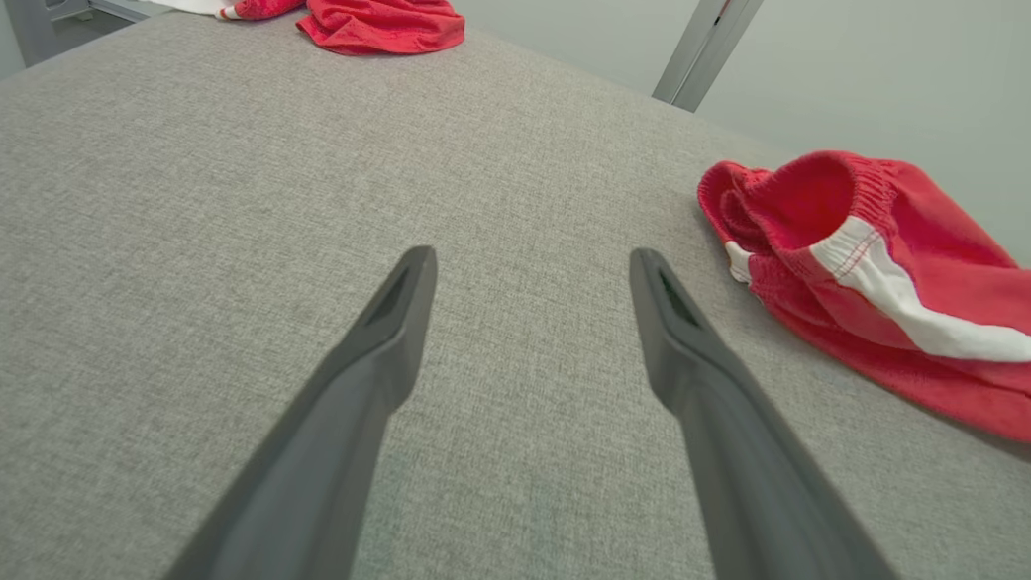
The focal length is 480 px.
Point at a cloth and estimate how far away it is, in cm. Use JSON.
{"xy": [995, 340], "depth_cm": 19.2}
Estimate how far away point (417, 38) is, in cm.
33.6
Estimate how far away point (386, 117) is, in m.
0.27
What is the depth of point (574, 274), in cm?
21.9
